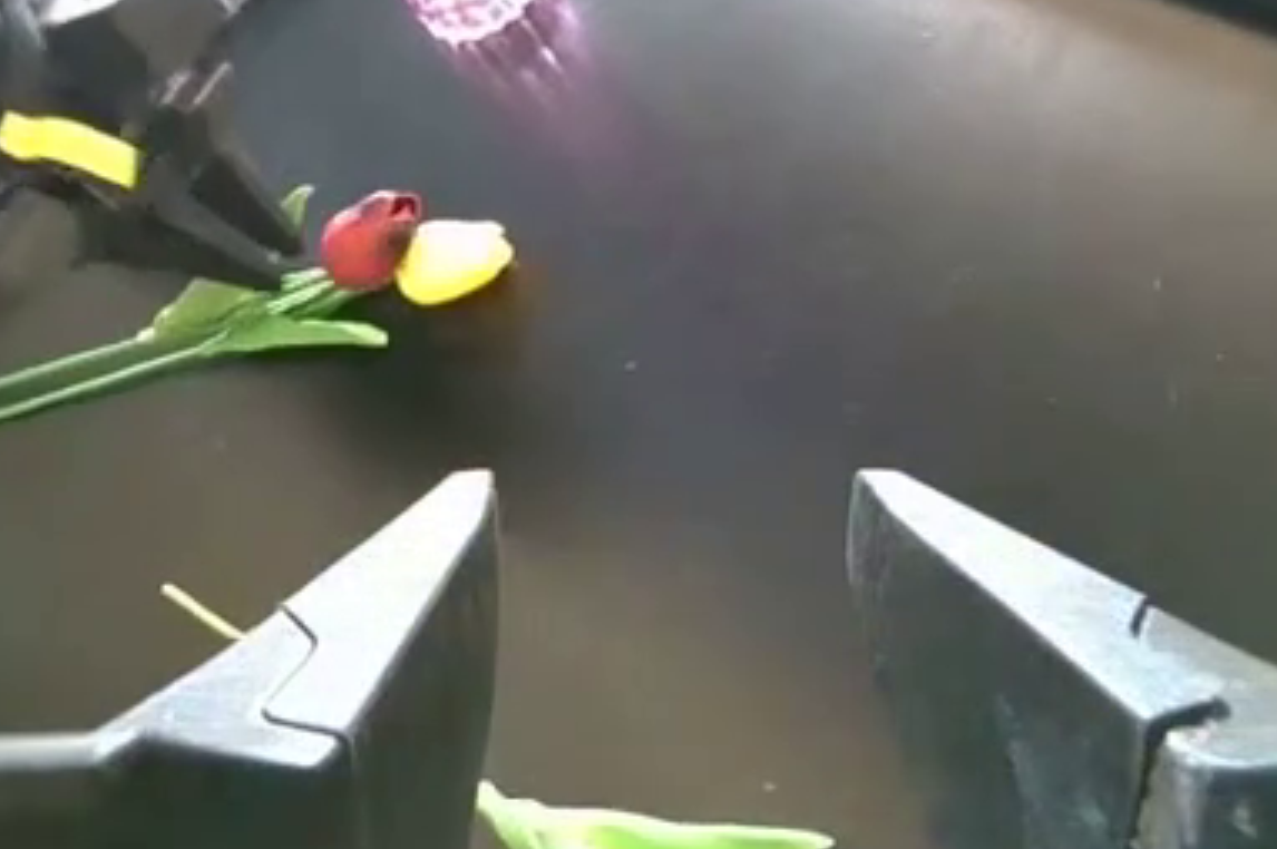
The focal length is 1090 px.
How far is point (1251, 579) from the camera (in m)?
0.309
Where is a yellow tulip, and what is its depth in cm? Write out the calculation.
Position in the image: (459, 259)
Endpoints: (399, 264), (509, 264)
Size in pixels = 509 - 399 = 110 px
Actual size ~ 4.7 cm
Depth = focal length * actual size / size in pixels = 1090 * 4.7 / 110 = 46.6 cm
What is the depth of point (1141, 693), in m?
0.064
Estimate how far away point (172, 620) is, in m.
0.440
